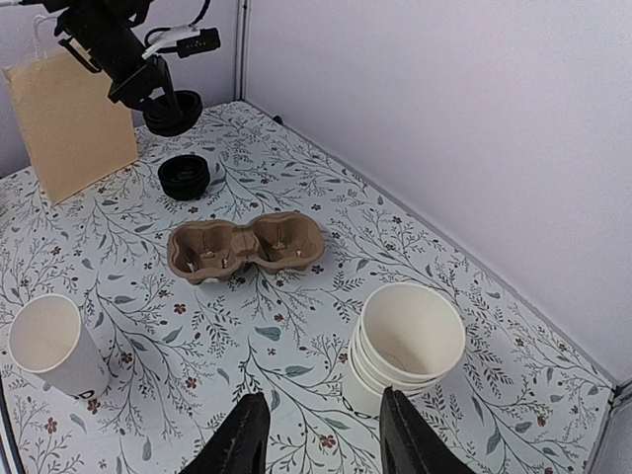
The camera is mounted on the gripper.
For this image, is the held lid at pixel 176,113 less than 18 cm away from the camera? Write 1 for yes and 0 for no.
0
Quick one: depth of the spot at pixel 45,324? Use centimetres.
Depth: 26.5 cm.
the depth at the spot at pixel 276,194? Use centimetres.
I'd estimate 60.2 cm.
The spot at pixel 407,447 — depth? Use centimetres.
It's about 6.8 cm away.
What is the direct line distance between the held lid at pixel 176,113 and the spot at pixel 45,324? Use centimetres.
I'd say 30.4 cm.
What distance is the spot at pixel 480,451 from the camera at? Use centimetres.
Maybe 30.5 cm.
